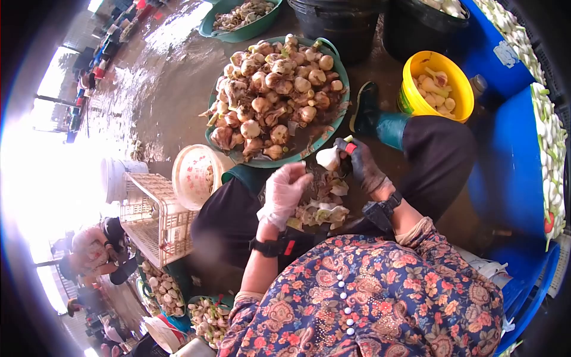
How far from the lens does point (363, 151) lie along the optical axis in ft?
1.164

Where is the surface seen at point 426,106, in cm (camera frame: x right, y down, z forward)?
(36.4, -21.7, 39.3)

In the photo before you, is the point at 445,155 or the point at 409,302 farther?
the point at 445,155

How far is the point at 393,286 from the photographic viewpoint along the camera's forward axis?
162 mm

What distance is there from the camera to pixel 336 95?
1.808ft

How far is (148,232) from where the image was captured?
867 millimetres

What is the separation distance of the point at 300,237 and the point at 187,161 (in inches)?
23.45

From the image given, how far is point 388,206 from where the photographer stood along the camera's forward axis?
0.326 metres

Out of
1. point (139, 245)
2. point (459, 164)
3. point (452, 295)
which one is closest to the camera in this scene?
point (452, 295)

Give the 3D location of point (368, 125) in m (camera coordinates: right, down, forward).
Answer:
(0.244, -0.202, 0.590)

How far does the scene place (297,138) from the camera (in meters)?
0.713

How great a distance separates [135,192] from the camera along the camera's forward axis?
2.669 feet

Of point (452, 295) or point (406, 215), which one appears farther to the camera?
point (406, 215)

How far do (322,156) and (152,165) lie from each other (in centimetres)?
122.5

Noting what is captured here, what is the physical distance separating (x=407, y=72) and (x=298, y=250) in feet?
1.926

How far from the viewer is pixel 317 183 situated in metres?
0.714

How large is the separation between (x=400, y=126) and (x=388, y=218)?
0.976 feet

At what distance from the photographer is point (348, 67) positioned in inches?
32.42

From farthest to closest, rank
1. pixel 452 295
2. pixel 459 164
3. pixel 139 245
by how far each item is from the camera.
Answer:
pixel 139 245, pixel 459 164, pixel 452 295

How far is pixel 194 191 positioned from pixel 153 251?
0.446m

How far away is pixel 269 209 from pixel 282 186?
5.2cm

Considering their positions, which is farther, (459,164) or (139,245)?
(139,245)

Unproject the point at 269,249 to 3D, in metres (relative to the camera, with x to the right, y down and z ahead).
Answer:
(-0.057, 0.129, 0.342)
